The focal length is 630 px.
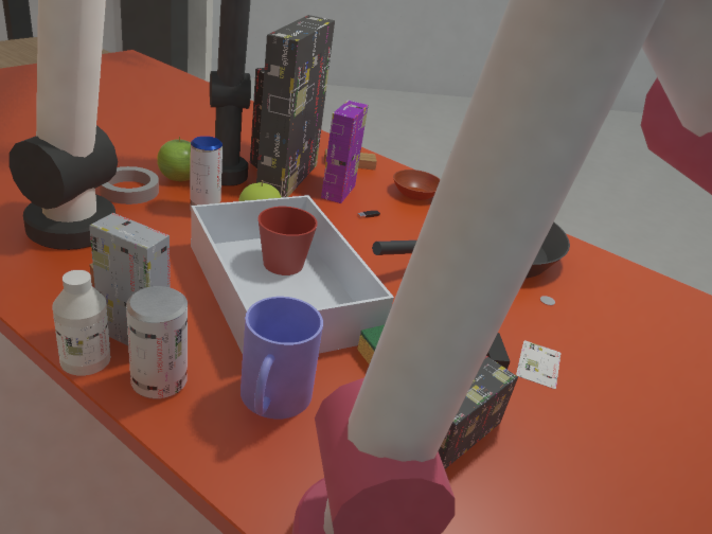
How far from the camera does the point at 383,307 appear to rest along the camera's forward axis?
85.7cm

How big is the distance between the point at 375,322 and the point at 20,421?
1.20 meters

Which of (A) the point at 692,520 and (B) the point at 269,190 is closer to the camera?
(A) the point at 692,520

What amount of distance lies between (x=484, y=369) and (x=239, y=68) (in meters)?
0.69

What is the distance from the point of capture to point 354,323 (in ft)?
2.79

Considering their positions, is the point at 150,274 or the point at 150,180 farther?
the point at 150,180

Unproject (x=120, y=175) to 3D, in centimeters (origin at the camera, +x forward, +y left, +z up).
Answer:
(116.0, 43.8, 17.0)

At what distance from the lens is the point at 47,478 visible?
147.8cm

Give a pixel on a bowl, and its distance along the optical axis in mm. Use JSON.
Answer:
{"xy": [416, 183], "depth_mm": 1333}

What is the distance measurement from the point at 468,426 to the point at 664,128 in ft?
1.27

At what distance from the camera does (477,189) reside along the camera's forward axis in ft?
1.26

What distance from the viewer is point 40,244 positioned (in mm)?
954

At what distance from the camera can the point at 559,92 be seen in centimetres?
34.7

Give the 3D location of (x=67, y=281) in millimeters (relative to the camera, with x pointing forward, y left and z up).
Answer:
(699, 324, -16)

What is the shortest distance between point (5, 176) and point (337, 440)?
2.986ft

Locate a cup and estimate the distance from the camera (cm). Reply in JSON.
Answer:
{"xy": [285, 247], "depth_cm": 94.8}

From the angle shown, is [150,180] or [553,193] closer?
[553,193]

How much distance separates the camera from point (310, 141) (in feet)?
4.15

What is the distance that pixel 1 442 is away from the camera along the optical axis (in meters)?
1.54

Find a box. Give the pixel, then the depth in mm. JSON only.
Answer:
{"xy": [294, 102], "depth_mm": 1095}
